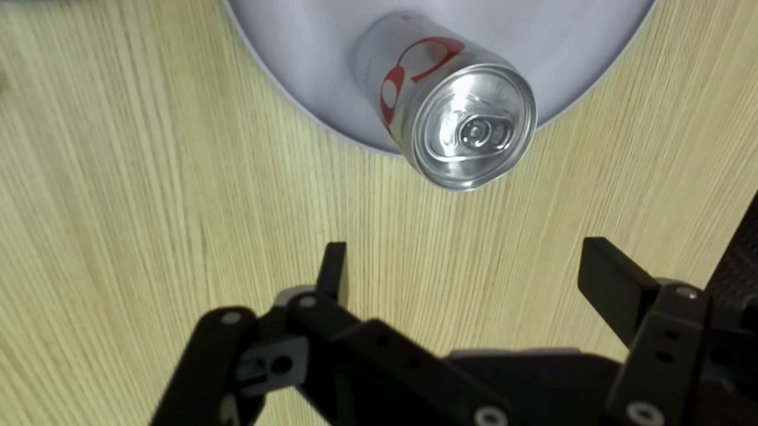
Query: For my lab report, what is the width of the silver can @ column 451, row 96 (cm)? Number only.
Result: 5.0
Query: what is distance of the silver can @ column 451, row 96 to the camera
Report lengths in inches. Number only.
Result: 6.4
